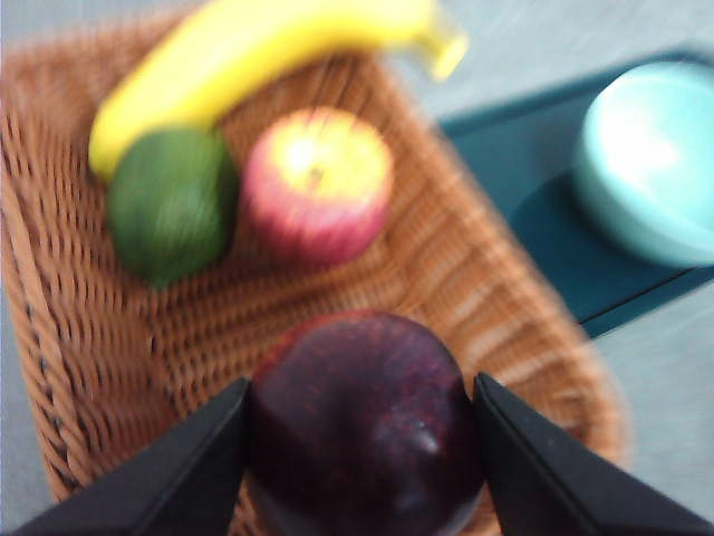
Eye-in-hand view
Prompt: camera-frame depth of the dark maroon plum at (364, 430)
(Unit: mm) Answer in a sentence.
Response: In camera coordinates, the dark maroon plum at (364, 430) has a depth of 98 mm.

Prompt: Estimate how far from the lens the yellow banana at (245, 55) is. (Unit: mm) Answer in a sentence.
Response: From the lens, the yellow banana at (245, 55) is about 251 mm away.

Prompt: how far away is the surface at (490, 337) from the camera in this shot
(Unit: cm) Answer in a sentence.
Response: The camera is separated from the surface at (490, 337) by 23.2 cm.

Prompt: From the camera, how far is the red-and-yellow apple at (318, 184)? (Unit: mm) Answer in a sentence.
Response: The red-and-yellow apple at (318, 184) lies at roughly 218 mm from the camera.

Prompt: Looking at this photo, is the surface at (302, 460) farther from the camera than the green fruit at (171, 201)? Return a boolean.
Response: False

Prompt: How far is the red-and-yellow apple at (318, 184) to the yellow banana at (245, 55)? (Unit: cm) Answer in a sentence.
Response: The distance from the red-and-yellow apple at (318, 184) to the yellow banana at (245, 55) is 8.6 cm.

